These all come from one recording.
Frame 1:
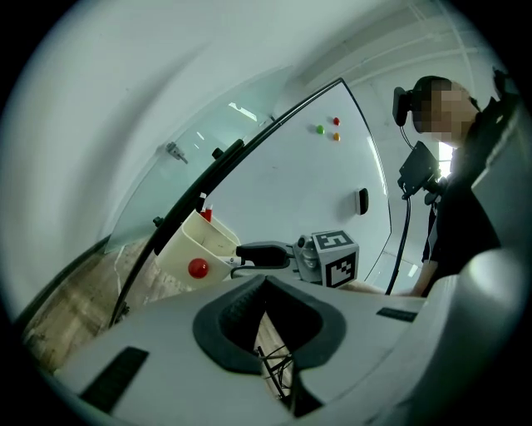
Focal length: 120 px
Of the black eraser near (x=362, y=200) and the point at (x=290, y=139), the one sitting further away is the black eraser near (x=362, y=200).
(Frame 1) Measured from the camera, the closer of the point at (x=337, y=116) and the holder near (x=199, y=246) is the holder near (x=199, y=246).
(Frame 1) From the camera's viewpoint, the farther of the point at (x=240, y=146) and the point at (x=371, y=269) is the point at (x=371, y=269).
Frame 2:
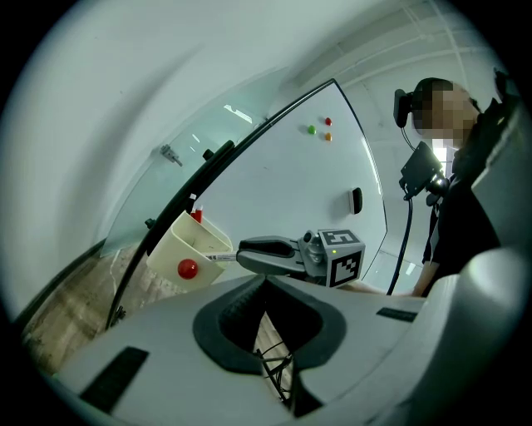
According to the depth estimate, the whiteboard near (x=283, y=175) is 12.8 inches from the camera.
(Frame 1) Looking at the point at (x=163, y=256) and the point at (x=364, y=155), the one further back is the point at (x=364, y=155).
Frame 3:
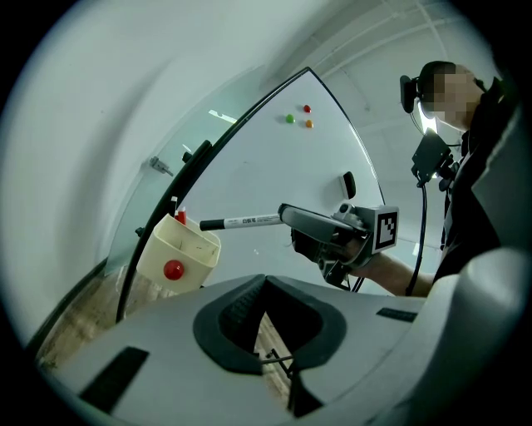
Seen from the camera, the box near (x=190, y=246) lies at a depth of 8.5 inches.
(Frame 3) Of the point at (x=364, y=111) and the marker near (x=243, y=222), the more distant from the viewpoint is the point at (x=364, y=111).
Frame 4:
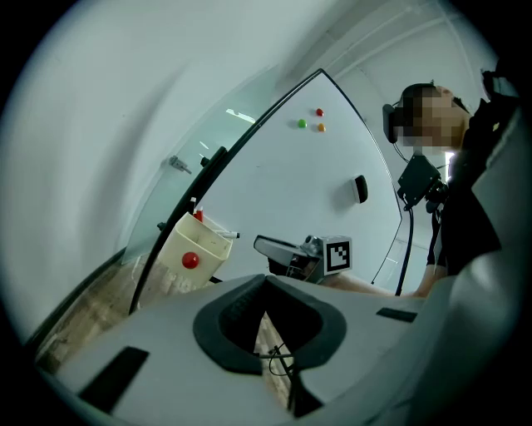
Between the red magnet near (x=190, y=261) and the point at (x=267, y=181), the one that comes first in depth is the red magnet near (x=190, y=261).
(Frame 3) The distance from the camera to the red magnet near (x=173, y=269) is 5.9 inches.
